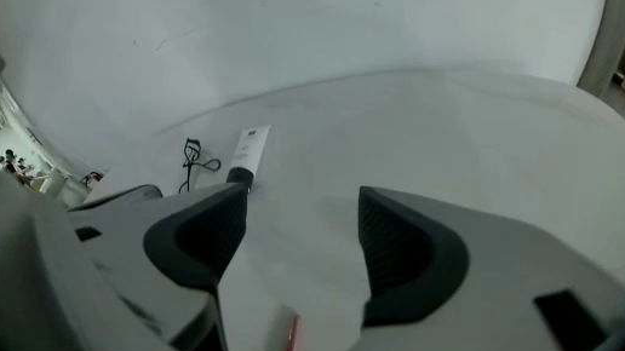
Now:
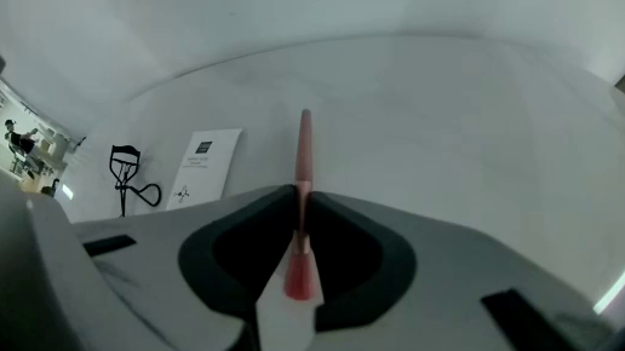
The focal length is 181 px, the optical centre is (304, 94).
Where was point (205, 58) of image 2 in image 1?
[245, 95]
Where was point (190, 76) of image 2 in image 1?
[235, 106]
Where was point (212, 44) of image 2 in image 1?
[251, 86]
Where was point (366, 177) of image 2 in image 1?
[332, 135]
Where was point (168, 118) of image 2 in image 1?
[223, 127]
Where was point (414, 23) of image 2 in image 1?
[360, 70]
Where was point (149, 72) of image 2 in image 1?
[201, 104]
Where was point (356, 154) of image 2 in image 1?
[327, 127]
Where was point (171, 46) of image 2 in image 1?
[224, 87]
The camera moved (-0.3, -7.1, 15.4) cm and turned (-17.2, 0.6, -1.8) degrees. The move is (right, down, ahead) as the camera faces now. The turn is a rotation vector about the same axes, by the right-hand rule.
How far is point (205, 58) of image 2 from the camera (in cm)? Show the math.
Match in image 1: (245, 95)
Lens distortion: too large to triangulate
Depth ≈ 22.0 cm
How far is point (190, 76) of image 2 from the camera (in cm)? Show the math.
Match in image 1: (235, 106)
Lens distortion: too large to triangulate
Depth ≈ 21.9 cm
